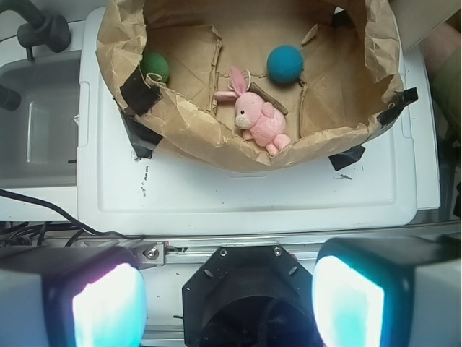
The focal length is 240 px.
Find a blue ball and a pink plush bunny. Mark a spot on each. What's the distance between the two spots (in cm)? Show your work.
Blue ball: at (285, 63), depth ≈ 25.9 cm
Pink plush bunny: at (256, 115), depth ≈ 25.1 cm
Difference across the image ≈ 6.9 cm
Depth difference = 25.9 - 25.1 = 0.8 cm
Total distance = √(difference across the image² + depth difference²) = √(6.9² + 0.8²) = 6.9 cm
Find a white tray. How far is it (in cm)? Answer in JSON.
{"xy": [253, 187], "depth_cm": 28.0}
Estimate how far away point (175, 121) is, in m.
0.165
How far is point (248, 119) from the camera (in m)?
0.252
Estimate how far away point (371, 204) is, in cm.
27.5
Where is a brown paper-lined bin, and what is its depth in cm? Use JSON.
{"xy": [187, 123], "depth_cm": 16.1}
